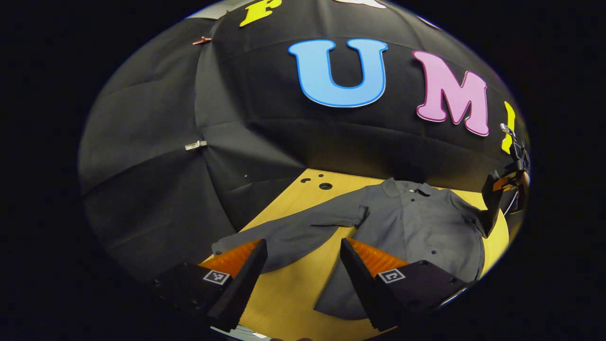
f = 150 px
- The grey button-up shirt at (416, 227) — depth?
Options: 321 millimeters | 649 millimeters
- 321 millimeters
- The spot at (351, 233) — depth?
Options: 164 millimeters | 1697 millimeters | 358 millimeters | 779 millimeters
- 358 millimeters
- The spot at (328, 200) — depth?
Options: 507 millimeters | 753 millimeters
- 507 millimeters
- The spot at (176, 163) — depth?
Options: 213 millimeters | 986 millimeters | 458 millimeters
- 458 millimeters
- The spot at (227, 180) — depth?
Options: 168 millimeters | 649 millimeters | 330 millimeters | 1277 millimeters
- 649 millimeters
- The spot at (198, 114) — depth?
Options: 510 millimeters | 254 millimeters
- 510 millimeters
